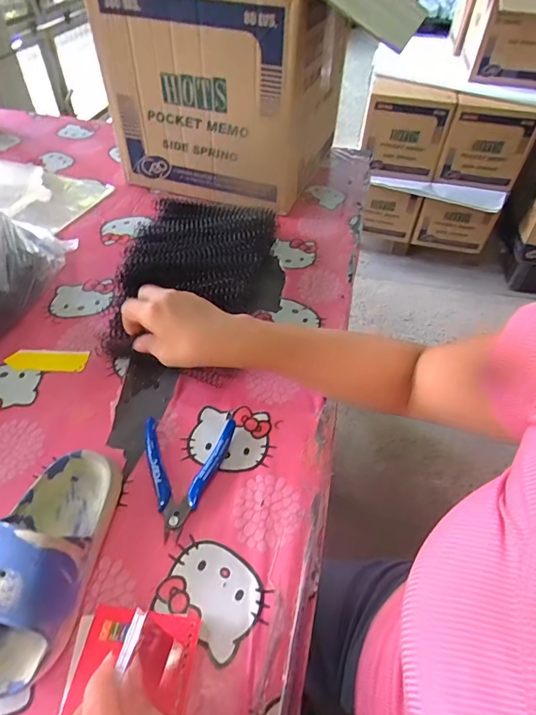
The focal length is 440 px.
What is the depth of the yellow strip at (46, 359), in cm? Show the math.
Edge pixels: (4, 359), (87, 362)
Physical size across the line of sight ≈ 9.5 cm
Size in the image = √((87 − 4)² + (362 − 359)²) = 83 px
Depth = focal length × physical size / size in the image = 440 × 9.5 / 83 = 50.4 cm
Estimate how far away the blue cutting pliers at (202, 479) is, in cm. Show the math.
Edge pixels: (230, 417), (166, 534)
Physical size across the line of sight ≈ 12.4 cm
Size in the image = √((230 − 166)² + (534 − 417)²) = 133 px
Depth = focal length × physical size / size in the image = 440 × 12.4 / 133 = 41.0 cm
